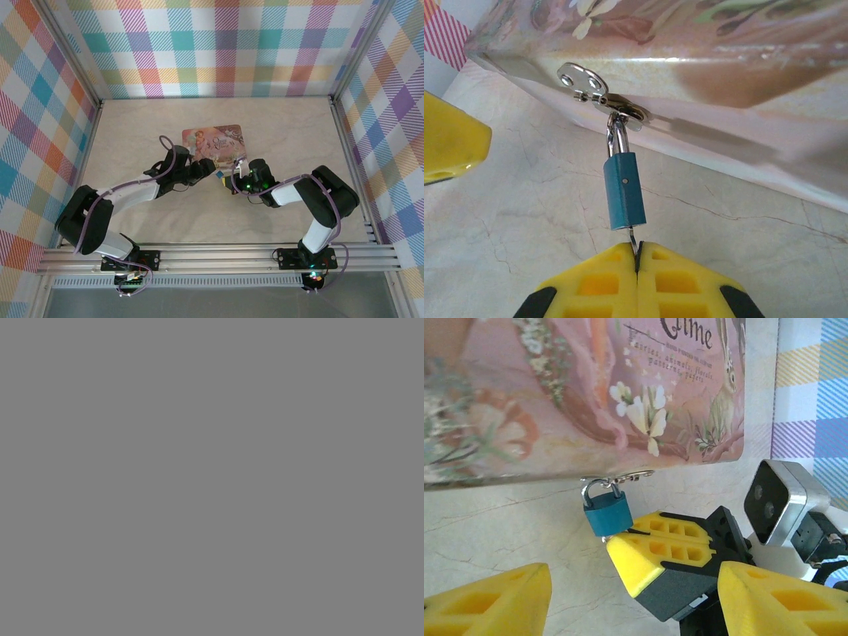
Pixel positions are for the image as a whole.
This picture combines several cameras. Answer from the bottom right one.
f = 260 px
**How big is the gap between the gripper tips and the padlock seen at 608,511?**
5.6 centimetres

